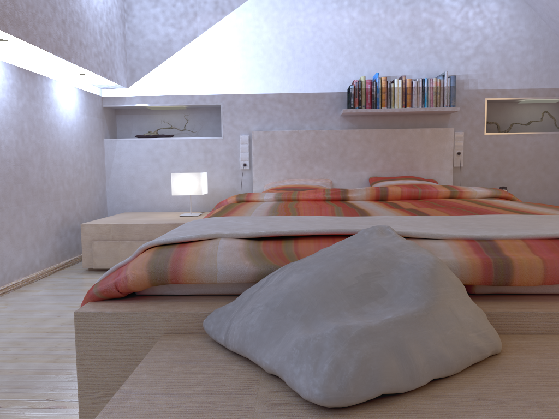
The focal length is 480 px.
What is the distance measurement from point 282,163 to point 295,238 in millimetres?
2675

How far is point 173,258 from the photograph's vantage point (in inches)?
48.6

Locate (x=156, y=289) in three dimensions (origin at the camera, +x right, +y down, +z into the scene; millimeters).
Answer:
(-321, 211, 1269)

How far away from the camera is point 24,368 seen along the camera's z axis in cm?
170

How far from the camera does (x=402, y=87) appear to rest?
151 inches

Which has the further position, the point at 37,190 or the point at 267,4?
the point at 267,4

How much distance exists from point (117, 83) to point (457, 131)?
9.19ft

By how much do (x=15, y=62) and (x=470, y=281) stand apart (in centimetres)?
283

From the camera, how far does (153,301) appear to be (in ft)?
4.02

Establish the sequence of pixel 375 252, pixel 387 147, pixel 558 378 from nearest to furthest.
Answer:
1. pixel 558 378
2. pixel 375 252
3. pixel 387 147

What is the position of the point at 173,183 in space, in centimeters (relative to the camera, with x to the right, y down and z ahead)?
(-79, -20, 362)

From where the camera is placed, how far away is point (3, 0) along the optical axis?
238 centimetres

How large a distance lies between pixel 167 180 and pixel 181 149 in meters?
0.29

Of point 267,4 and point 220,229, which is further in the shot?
point 267,4

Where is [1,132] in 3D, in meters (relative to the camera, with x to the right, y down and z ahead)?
(-1.56, -0.43, 2.72)

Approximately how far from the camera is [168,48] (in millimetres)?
4065

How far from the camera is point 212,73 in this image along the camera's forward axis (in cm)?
407

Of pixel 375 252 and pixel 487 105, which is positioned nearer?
pixel 375 252

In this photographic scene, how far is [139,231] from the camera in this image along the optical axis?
10.7 feet

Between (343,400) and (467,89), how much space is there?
378 cm

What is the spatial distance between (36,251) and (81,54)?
1.32 meters

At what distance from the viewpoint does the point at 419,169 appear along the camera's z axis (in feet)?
13.0

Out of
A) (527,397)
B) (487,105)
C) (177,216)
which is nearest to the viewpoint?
(527,397)
